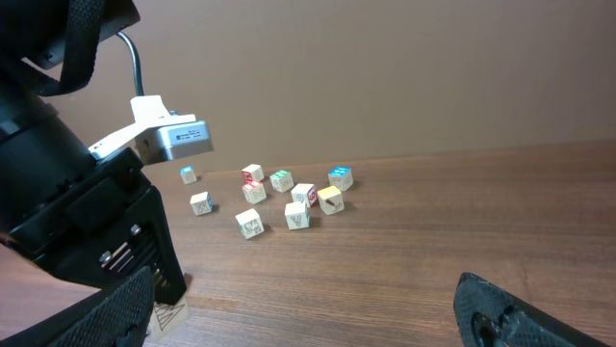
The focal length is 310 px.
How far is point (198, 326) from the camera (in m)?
0.334
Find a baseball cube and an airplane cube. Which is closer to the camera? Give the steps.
Baseball cube: pixel (295, 210), depth ≈ 45.4 cm
Airplane cube: pixel (253, 188), depth ≈ 55.8 cm
Comparison: 45.4 < 55.8
Closer: baseball cube
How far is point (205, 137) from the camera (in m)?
0.225
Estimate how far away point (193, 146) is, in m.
0.217
